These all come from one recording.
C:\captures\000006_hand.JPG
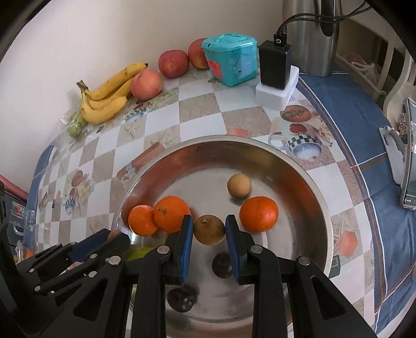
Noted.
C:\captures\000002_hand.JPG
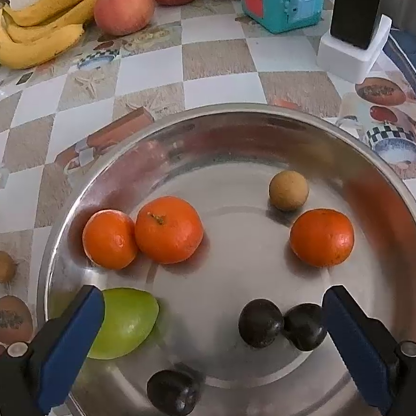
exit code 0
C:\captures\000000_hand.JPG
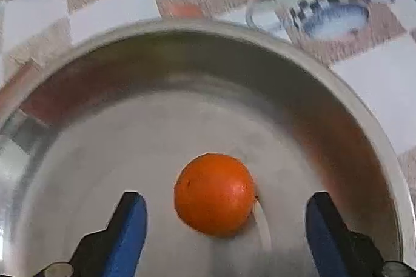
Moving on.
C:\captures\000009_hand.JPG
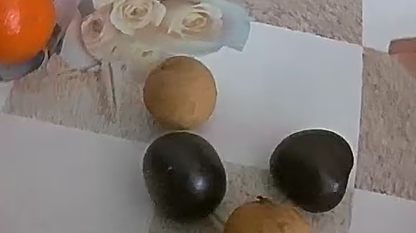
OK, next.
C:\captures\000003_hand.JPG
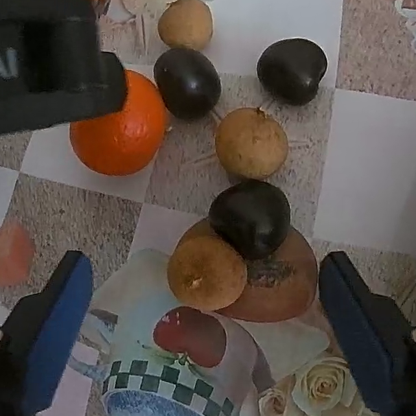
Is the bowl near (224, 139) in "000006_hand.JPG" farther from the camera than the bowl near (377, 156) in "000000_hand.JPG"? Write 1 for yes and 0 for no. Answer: 1
